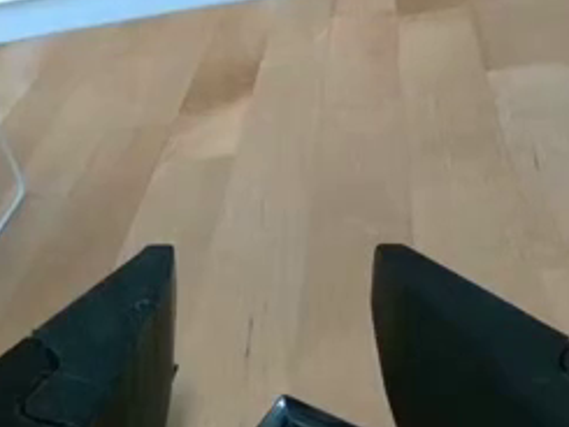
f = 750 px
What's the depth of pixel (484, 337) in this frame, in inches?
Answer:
3.1 in.
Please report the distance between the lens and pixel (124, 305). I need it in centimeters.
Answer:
8.4 cm.
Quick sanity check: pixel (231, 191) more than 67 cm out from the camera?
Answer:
No.
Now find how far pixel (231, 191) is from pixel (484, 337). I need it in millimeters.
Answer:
324 mm.
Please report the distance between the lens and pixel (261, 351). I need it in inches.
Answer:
11.9 in.
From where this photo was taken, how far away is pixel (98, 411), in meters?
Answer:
0.062 m.
